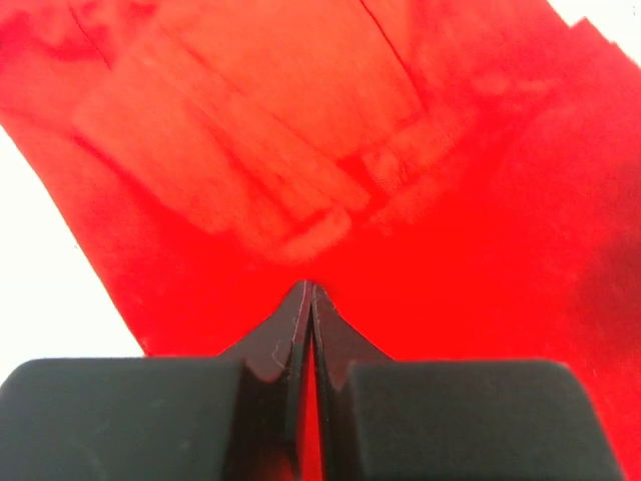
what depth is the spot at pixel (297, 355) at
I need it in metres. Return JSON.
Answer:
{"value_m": 0.084}
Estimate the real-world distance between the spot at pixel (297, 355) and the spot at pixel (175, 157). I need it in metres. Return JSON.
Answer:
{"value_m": 0.138}
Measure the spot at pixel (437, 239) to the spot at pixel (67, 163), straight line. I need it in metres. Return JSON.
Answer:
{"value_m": 0.182}
